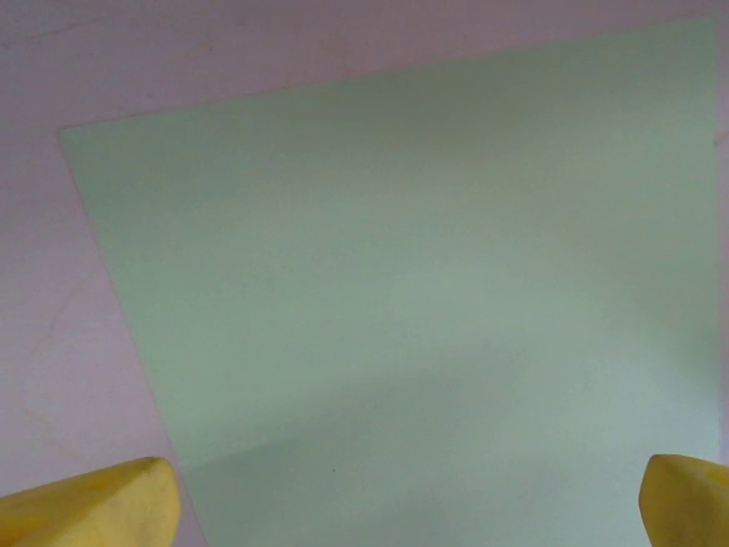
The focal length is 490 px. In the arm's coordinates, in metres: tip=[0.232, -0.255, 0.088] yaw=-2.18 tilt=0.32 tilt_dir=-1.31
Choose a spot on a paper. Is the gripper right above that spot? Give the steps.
Paper: pixel (425, 312)
Going straight down, the gripper lands at: (362, 362)
Offset right in the image: about 0.022 m
Offset up in the image: about 0.016 m
Image right, in the arm's axes = (cos(yaw), sin(yaw)) = (cos(-2.18), sin(-2.18)) = (-0.572, -0.820)
Image up, in the arm's axes = (-sin(yaw), cos(yaw)) = (0.820, -0.572)
Move = offset right * image right + offset up * image up = 0.022 * (-0.572, -0.820) + 0.016 * (0.820, -0.572) = (0.001, -0.027) m
Target = tip + move = (0.232, -0.255) + (0.001, -0.027) = (0.233, -0.282) m
Length of the move = sqrt(0.001^2 + (-0.027)^2) = 0.027 m
Lined up (within 0.02 m)? 0.027 >= 0.02, so no
